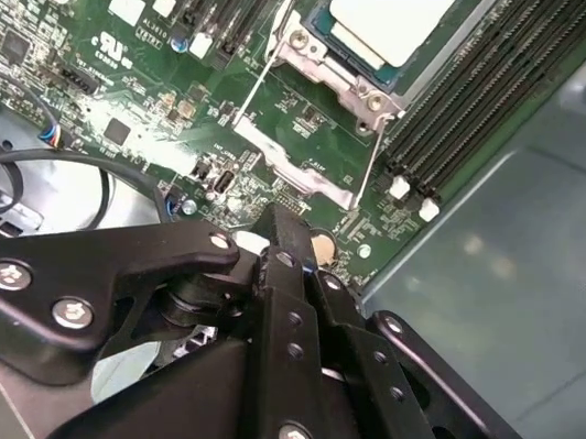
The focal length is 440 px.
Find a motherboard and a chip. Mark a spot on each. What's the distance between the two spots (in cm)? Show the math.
Motherboard: at (348, 108), depth: about 21.4 cm
Chip: at (13, 47), depth: about 20.7 cm
Difference in the image plane: about 16.4 cm
Depth difference = 21.4 - 20.7 = 0.7 cm
Straight-line distance = sqrt(difference in the image plane^2 + depth difference^2) = sqrt(16.4^2 + 0.7^2) = 16.4 cm
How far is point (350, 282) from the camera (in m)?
0.26
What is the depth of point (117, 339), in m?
0.10
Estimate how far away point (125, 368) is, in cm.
18.7
